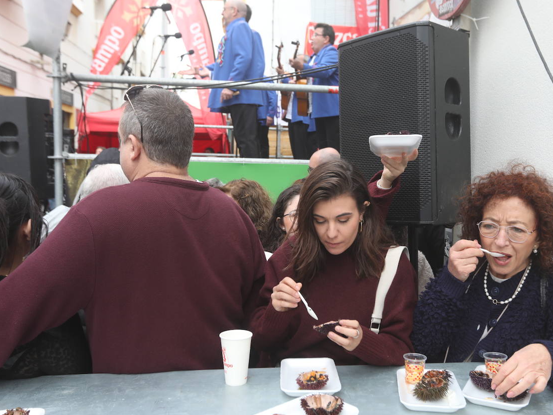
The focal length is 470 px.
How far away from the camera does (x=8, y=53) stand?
863 centimetres

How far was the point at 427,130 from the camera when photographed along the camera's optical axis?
2.19m

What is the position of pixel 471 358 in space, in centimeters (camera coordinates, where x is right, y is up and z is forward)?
(74, -57, 175)

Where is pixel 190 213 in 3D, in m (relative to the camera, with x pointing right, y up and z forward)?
(-0.29, -0.02, 1.61)

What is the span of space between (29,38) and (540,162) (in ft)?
13.5

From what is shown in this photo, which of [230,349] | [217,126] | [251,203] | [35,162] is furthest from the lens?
[217,126]

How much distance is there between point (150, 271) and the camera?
1.53 m

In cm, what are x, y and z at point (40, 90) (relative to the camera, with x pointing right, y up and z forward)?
(-492, 244, 1012)

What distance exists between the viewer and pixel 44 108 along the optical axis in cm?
449

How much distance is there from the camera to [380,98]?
2.34 meters

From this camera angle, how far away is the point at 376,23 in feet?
26.5

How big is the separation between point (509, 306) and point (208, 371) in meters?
1.11

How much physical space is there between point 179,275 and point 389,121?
132 centimetres

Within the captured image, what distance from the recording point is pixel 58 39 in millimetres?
4283

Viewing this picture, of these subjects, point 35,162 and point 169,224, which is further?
point 35,162

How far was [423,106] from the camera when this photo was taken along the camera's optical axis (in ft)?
7.15

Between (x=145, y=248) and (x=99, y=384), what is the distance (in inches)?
16.9

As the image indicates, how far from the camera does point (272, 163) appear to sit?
4364 mm

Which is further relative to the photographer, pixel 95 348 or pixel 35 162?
pixel 35 162

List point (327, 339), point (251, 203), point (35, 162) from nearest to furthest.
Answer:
point (327, 339), point (251, 203), point (35, 162)

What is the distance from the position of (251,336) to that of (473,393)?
0.67m

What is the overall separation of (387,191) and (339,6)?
8459 mm

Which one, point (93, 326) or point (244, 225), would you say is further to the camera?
point (244, 225)
